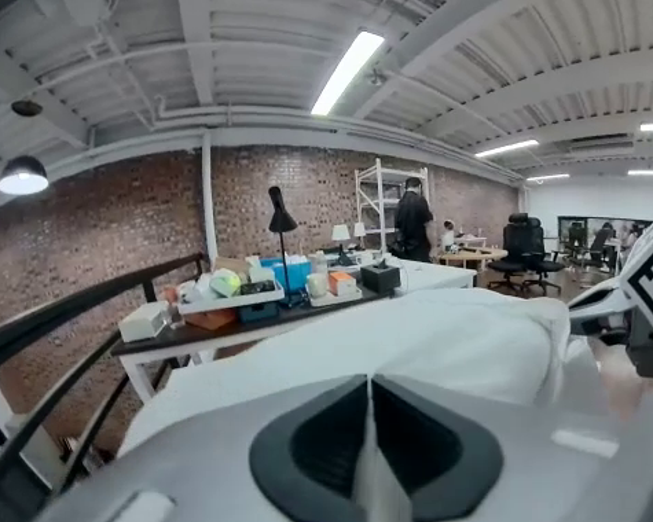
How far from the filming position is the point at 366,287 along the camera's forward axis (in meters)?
1.037

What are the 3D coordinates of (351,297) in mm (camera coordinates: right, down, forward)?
(102, 154, 864)

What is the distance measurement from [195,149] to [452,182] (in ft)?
15.494

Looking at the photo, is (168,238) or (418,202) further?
(168,238)

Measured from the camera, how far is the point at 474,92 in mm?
2067

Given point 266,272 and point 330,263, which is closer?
point 266,272

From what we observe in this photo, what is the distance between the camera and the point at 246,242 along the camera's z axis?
2.774 meters

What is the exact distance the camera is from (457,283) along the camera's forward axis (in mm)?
1016

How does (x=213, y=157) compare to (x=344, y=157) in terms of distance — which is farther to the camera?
(x=344, y=157)

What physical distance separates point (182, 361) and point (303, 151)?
2908mm

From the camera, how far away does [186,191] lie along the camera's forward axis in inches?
97.64

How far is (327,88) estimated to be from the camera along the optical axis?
1611mm

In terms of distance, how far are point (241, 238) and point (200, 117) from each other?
1593 millimetres

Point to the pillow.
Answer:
(465,338)

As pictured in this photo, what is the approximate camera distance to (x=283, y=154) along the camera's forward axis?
2841 mm

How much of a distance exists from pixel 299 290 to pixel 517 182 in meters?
6.900

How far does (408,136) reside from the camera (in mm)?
3047

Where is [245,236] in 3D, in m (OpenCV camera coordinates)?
(-1.086, -0.324, 2.765)
